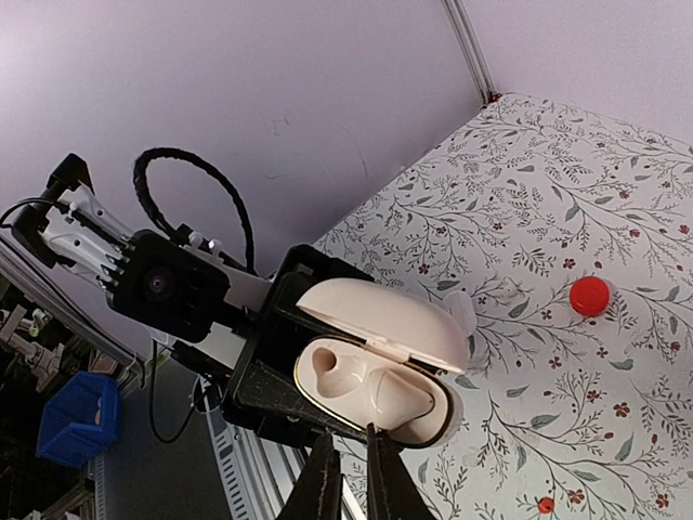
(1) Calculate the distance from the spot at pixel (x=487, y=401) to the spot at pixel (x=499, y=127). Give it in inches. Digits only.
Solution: 21
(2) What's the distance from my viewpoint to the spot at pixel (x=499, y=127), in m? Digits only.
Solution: 0.66
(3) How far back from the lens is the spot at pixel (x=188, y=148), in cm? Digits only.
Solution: 59
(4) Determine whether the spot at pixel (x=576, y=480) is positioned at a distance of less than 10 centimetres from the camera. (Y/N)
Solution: N
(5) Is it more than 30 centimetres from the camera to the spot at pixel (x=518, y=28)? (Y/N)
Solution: Y
